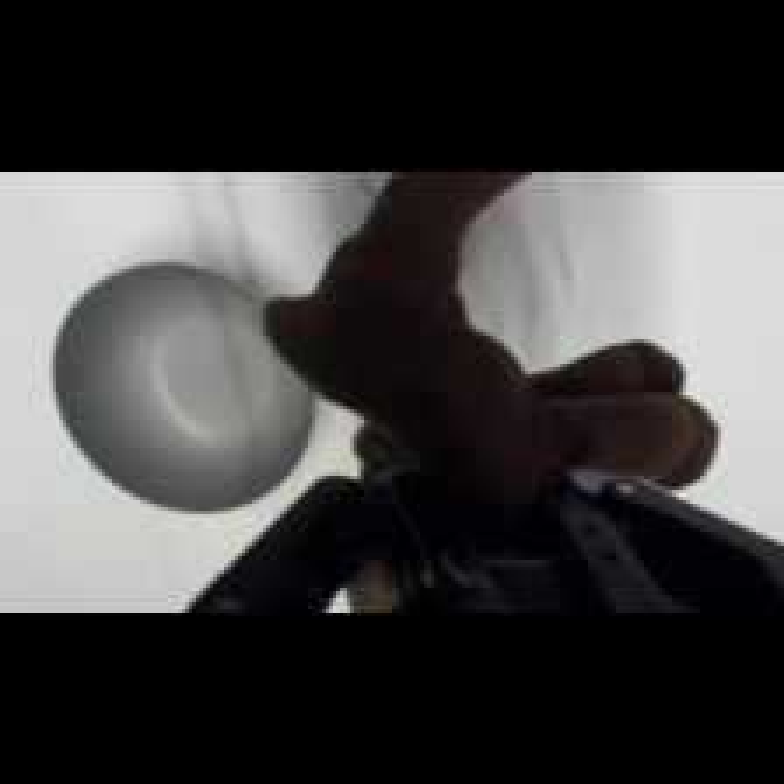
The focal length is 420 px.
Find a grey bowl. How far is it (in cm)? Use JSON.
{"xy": [176, 390], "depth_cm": 33.9}
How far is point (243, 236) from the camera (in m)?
0.310
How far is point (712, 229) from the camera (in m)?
0.306
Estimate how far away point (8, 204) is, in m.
0.306
